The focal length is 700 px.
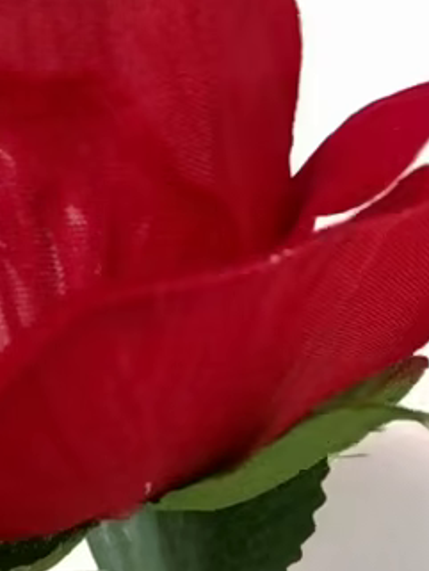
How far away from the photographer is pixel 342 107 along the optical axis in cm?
21.5

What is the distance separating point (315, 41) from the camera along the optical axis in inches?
8.68

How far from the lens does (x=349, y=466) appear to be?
0.640 ft

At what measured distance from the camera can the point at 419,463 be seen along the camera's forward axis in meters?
0.193
